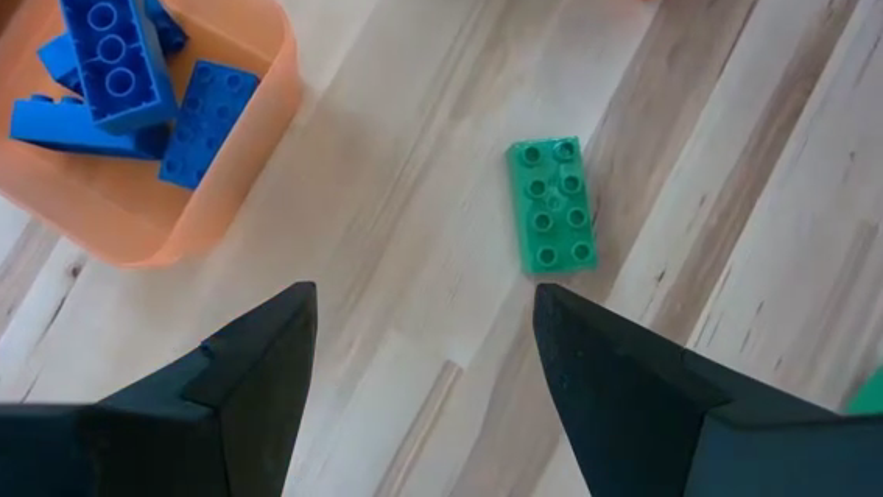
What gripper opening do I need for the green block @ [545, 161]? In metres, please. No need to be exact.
0.03 metres
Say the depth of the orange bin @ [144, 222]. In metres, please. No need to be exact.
0.27 metres
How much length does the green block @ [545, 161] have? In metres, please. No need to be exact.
0.06 metres
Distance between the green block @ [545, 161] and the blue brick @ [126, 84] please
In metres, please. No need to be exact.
0.20 metres
